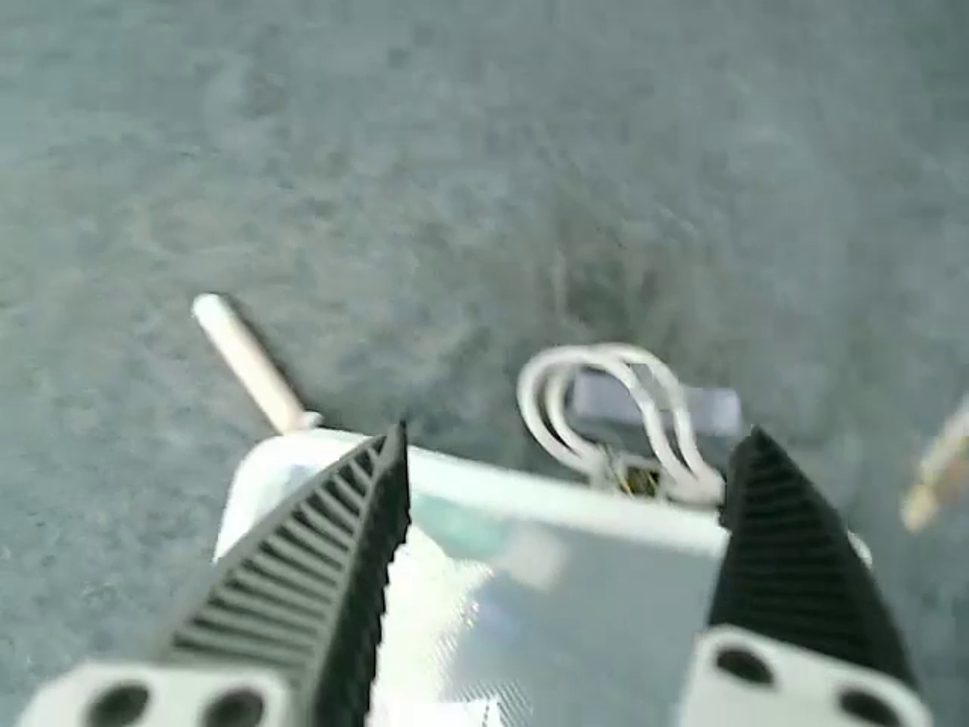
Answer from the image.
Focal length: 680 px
Which should a helper touch first if told to work through the objects from left to right in this photo, the pale stick at (250, 364) or the pouch at (574, 606)?
(A) the pale stick
(B) the pouch
A

If I drag the pouch at (574, 606) straight toward the pale stick at (250, 364), which way does it move in the image, right or left?
(A) right
(B) left
B

If a waterline drawn on the image rose steadily from its bottom edge, which of the pale stick at (250, 364) or the pouch at (574, 606) would it reach first?
(A) the pale stick
(B) the pouch
B

